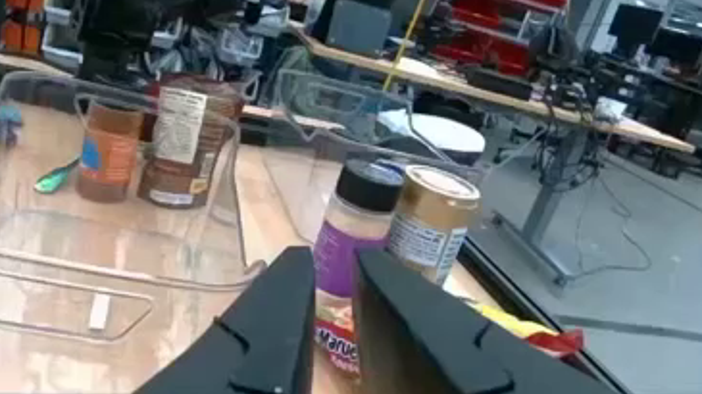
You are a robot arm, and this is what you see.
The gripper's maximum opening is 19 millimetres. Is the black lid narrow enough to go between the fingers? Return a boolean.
false

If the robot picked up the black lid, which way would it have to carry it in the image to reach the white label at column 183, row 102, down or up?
up

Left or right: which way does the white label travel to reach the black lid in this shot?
right

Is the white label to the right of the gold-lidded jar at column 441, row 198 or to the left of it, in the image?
left

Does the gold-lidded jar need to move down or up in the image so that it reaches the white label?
up

